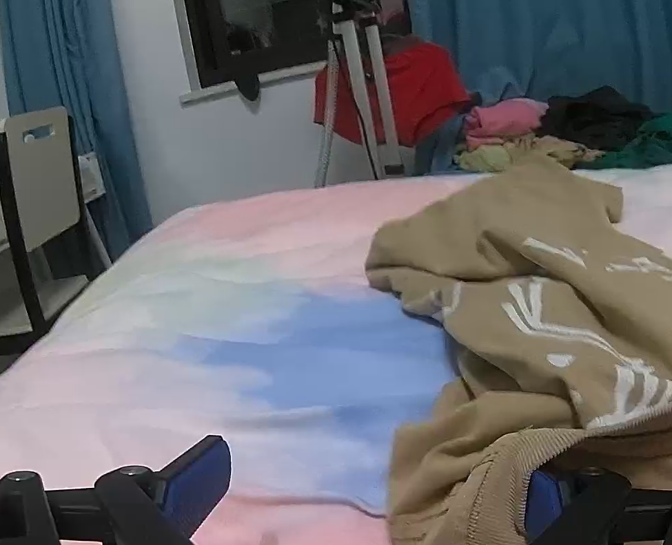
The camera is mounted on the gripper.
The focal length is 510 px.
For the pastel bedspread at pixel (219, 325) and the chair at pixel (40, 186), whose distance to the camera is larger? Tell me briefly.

I'd go with the chair.

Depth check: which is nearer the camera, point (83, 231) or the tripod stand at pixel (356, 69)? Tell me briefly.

It looks like the tripod stand at pixel (356, 69) is nearer.

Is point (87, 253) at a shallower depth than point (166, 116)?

Yes

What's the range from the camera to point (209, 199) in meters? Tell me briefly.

Depth: 1.76 meters.

